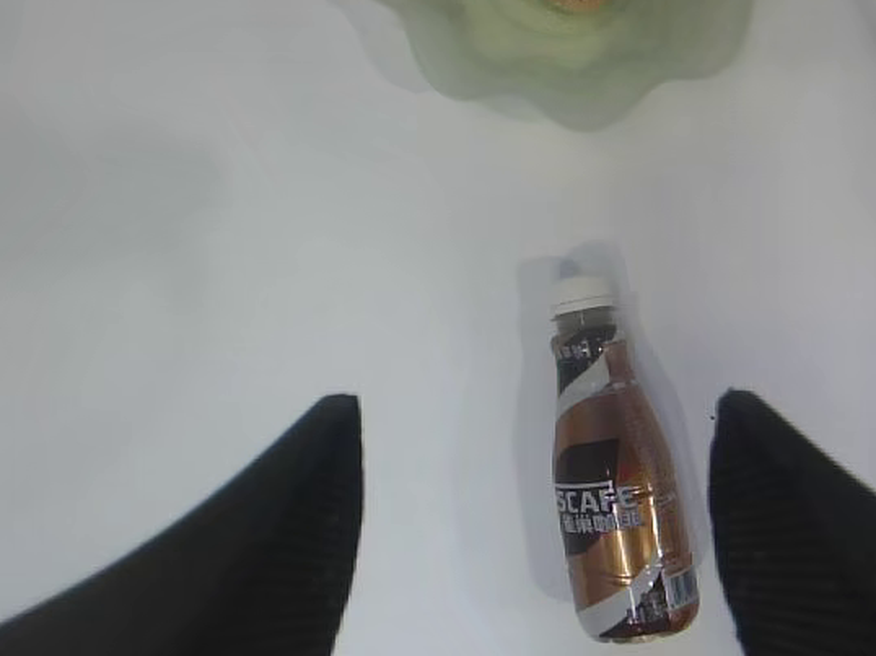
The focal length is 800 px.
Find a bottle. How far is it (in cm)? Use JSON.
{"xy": [621, 510], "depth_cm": 35.7}
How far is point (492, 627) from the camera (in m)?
0.41
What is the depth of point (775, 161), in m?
0.44
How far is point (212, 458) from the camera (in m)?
0.42
